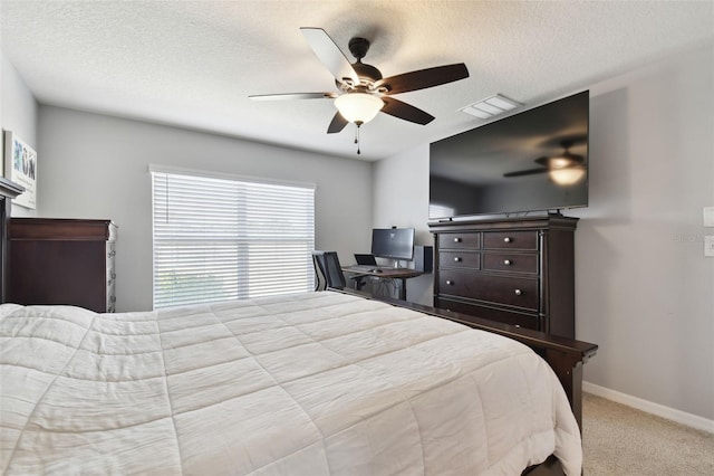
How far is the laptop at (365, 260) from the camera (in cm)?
456.6
